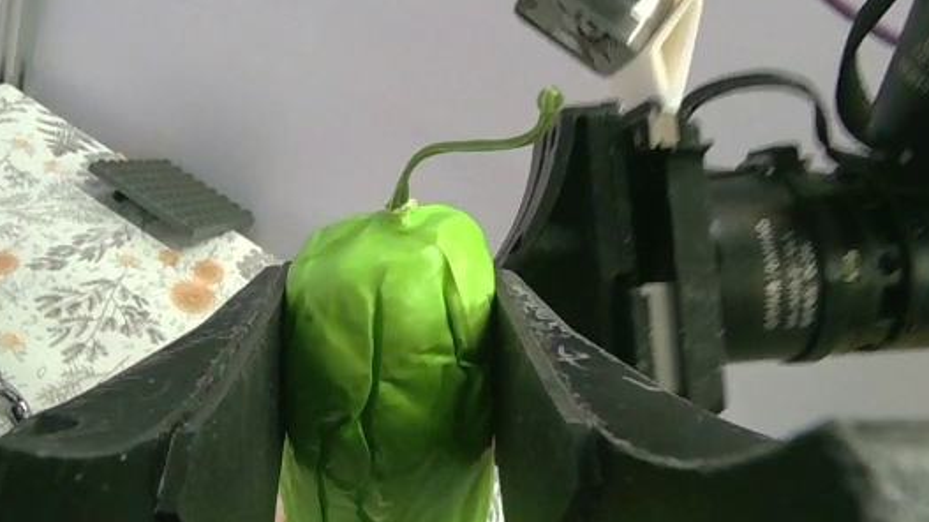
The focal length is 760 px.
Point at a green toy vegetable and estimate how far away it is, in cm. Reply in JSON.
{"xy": [388, 473], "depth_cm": 12.4}
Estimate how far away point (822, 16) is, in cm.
54.8
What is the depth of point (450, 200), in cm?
72.2
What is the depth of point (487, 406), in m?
0.126
